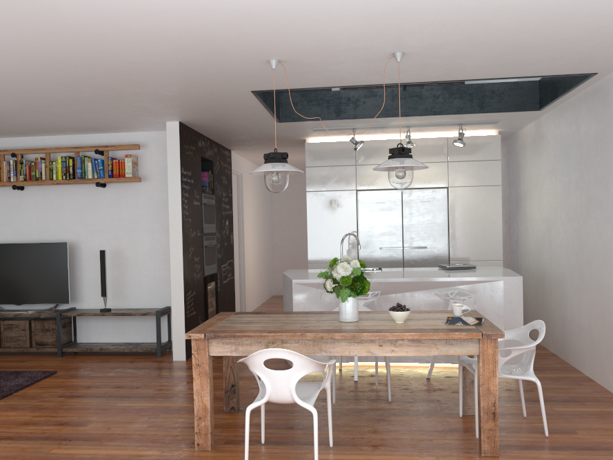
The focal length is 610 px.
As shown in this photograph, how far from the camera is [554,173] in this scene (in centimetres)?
629

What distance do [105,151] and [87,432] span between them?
143 inches

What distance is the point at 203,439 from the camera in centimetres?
376

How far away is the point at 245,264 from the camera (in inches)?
380

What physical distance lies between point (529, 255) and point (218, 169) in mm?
4012

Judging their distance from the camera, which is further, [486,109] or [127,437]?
[486,109]

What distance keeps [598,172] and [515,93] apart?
1543 mm

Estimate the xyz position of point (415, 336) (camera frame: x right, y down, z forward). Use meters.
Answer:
(0.64, 0.62, 3.59)

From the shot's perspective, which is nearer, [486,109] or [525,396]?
[525,396]

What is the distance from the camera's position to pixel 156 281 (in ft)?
22.8

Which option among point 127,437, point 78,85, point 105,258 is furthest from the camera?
point 105,258

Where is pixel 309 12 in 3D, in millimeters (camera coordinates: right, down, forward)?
(18, -1152, 3268)

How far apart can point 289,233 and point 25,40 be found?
29.6 feet

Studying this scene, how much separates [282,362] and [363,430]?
2.22m

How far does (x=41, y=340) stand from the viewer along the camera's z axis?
6792mm

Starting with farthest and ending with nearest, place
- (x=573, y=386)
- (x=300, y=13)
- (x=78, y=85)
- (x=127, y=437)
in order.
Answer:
(x=573, y=386)
(x=78, y=85)
(x=127, y=437)
(x=300, y=13)

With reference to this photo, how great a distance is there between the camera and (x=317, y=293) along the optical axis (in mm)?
5869

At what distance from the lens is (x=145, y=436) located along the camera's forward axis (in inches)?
159

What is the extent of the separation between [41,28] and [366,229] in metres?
4.98

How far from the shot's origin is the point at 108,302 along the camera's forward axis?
23.0 feet

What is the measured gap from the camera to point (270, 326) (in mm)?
3938

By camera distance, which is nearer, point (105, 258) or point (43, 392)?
point (43, 392)

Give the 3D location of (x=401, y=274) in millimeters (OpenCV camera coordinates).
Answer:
(926, 437, 5972)
